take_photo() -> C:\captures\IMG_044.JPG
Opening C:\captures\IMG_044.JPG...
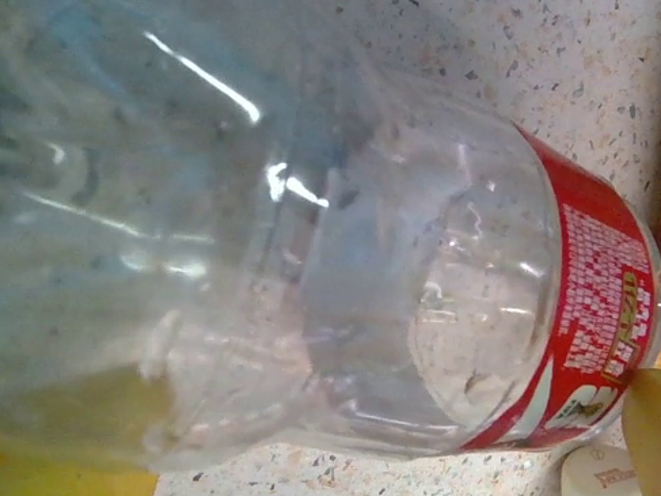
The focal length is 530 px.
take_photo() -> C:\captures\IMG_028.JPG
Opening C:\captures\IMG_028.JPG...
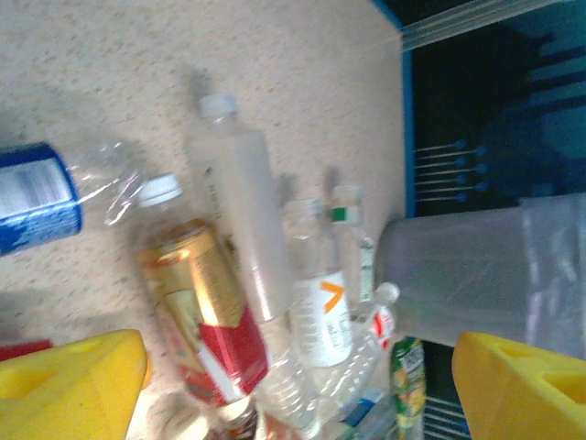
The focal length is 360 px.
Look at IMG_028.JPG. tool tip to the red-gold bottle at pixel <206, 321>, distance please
The gap is 18.1 cm.
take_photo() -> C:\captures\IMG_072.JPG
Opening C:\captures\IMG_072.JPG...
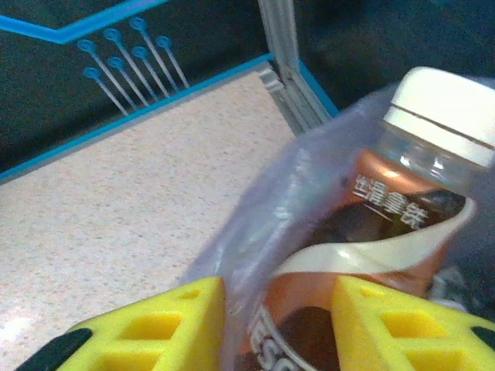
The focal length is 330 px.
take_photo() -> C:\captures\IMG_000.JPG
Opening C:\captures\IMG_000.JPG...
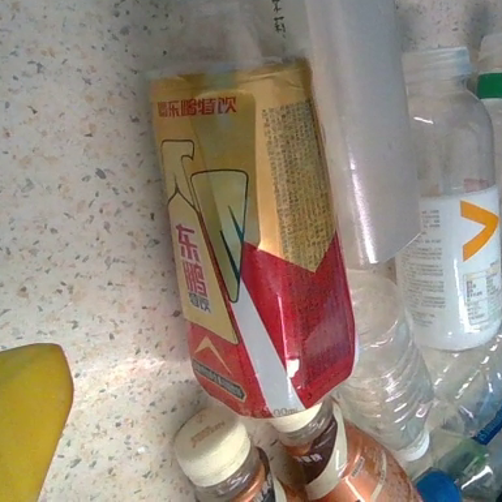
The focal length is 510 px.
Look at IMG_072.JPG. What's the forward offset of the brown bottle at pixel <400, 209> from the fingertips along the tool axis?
Around 1.2 cm to go.
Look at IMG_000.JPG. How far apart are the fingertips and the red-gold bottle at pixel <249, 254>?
Looks like 9.5 cm.
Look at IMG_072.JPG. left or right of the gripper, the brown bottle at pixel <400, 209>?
That's right.
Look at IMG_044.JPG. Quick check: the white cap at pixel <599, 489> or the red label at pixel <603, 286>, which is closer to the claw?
I'd say the red label.
